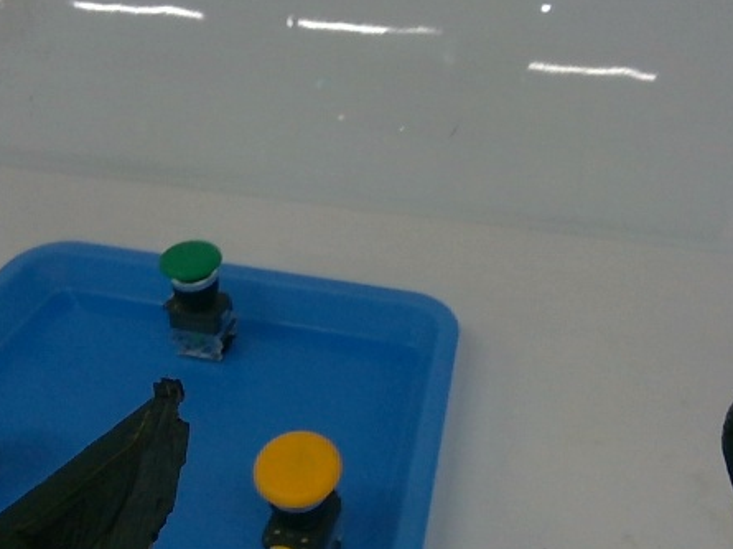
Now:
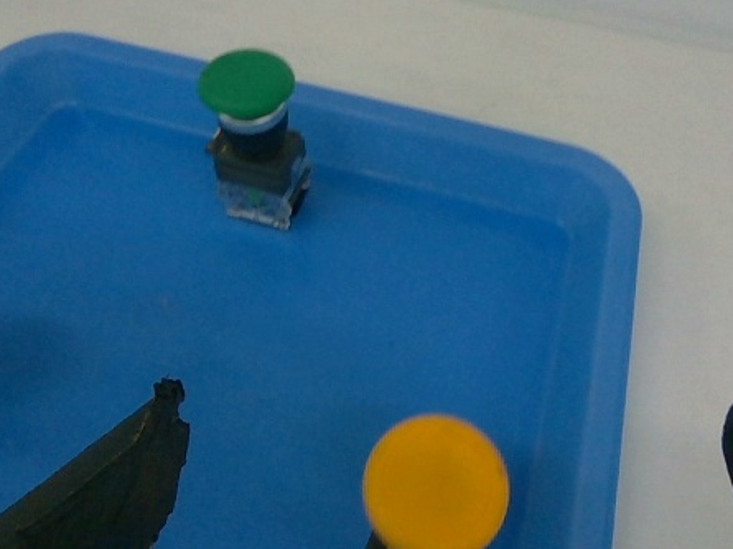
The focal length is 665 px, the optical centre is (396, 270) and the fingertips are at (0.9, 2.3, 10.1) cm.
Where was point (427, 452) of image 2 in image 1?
[291, 448]
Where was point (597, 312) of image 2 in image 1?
[424, 391]
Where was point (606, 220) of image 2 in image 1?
[436, 336]
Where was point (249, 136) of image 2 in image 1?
[192, 292]
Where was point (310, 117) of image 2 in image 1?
[238, 287]
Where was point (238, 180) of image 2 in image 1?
[185, 327]
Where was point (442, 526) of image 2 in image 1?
[300, 485]
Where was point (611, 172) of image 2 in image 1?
[440, 306]
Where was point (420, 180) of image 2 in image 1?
[315, 324]
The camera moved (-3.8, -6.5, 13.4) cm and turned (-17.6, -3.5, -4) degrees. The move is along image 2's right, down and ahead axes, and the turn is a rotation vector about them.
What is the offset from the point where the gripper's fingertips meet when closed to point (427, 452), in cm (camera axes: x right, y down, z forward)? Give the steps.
In image 1: (291, 448)
Lens distortion: small
Without the rotation = (291, 448) rotated by (17.6, 3.5, 4) degrees = (331, 233)
Disparity in y = 233 - 452 = -219 px
Pixels from centre = 233 - 270 = -37 px
Depth = (focal length * move down - pixels from centre * move ahead) / disparity = (665 * (-6.5) - (-37) * 13.4) / (-219) = (-4322.5 - (-495.8)) / (-219) = -3826.7 / (-219) = 17.5 cm
Right of the camera = (x - centre x) * depth / focal length = (427 - 396) * 17.5 / 665 = 0.8 cm
Down from the camera = (y - centre y) * depth / focal length = (452 - 270) * 17.5 / 665 = 4.8 cm
From the fingertips = (right, down, depth) - fingertips = (0.8, 4.8, 17.5) - (0.9, 2.3, 10.1) = (-0.1, 2.5, 7.4) cm
Between the fingers? no
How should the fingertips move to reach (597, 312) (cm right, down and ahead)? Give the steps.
In image 1: (424, 391)
Lens distortion: small
Without the rotation = (424, 391) rotated by (17.6, 3.5, 4) degrees = (463, 188)
Disparity in x = 463 - 597 = -134 px
Pixels from centre = 463 - 396 = 67 px
Depth = (focal length * move right - pixels from centre * move ahead) / disparity = (665 * (-3.8) - 67 * 13.4) / (-134) = (-2527 - 897.8) / (-134) = -3424.8 / (-134) = 25.6 cm
Right of the camera = (x - centre x) * depth / focal length = (597 - 396) * 25.6 / 665 = 7.7 cm
Down from the camera = (y - centre y) * depth / focal length = (312 - 270) * 25.6 / 665 = 1.6 cm
From the fingertips = (right, down, depth) - fingertips = (7.7, 1.6, 25.6) - (0.9, 2.3, 10.1) = (6.8, -0.7, 15.5) cm
Between the fingers? no
